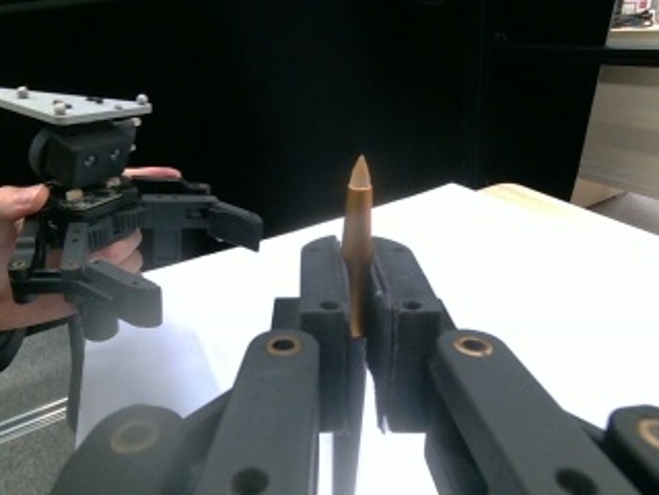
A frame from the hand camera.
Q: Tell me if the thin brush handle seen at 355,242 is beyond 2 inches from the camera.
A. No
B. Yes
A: B
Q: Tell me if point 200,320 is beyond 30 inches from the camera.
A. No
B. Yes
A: A
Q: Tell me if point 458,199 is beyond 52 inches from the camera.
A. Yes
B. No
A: B
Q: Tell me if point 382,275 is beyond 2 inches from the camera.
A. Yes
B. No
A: A
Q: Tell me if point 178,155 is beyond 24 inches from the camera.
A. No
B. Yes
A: B
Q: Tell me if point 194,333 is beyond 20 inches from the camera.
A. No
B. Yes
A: A
